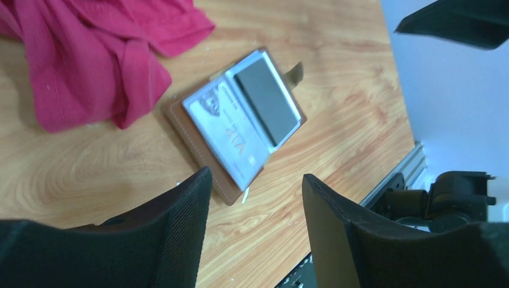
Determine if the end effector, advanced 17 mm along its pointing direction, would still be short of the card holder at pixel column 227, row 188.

Yes

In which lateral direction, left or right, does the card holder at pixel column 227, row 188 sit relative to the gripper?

Left

